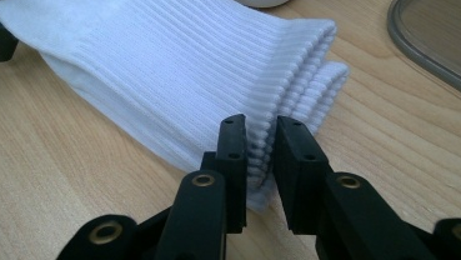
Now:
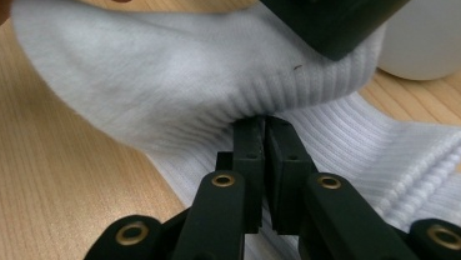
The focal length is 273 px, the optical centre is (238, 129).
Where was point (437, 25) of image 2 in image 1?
out of view
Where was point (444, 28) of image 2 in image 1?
out of view
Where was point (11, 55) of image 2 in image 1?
out of view
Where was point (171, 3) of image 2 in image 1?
out of view
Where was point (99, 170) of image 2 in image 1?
out of view
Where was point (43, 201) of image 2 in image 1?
out of view
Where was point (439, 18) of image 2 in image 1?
out of view
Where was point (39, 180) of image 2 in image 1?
out of view
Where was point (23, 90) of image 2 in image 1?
out of view
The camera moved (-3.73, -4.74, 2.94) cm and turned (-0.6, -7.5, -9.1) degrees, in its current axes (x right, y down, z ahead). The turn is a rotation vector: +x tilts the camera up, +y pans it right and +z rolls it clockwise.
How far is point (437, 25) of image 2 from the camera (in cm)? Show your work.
Match in image 1: out of view, so can't triangulate
Depth ~ 10.5 cm
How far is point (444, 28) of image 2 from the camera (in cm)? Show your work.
Match in image 1: out of view, so can't triangulate
Depth ~ 10.5 cm
